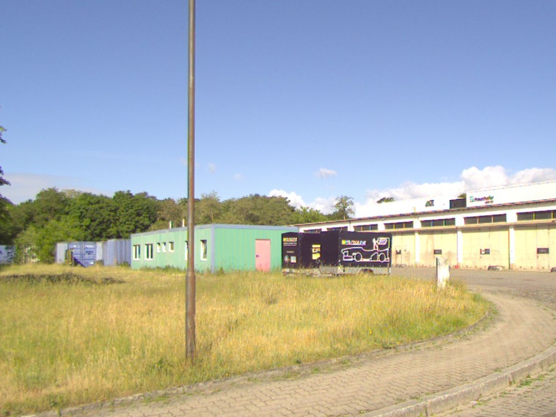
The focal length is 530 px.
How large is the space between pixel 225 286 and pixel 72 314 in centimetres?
437

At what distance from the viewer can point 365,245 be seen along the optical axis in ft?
81.3

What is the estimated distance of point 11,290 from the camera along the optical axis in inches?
500

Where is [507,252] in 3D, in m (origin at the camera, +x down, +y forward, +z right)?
(3.72, 45.87, 20.32)

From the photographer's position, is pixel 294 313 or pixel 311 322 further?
pixel 294 313

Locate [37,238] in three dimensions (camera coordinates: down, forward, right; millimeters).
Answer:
(3523, 64698, -28191)

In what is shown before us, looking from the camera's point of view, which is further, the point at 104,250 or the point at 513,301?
the point at 104,250

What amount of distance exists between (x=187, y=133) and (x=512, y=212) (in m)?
45.0

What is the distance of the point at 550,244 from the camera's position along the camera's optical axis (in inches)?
1670

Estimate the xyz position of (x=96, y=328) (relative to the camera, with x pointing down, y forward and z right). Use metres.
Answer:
(1.79, 8.36, -2.80)

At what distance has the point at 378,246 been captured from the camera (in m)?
25.2

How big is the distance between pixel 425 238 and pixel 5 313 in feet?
162

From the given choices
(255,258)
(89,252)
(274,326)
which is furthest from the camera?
(89,252)

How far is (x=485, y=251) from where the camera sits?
48.2 metres

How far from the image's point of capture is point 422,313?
378 inches

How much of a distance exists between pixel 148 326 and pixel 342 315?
3.09 m

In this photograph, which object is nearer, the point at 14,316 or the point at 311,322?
the point at 311,322

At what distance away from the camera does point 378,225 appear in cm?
6181

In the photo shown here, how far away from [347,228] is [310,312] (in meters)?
57.9

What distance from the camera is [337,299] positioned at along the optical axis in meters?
10.6

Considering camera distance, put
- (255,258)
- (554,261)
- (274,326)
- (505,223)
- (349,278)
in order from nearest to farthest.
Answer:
(274,326) < (349,278) < (255,258) < (554,261) < (505,223)

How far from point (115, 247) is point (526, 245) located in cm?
3509

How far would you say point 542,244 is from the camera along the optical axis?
43.1m
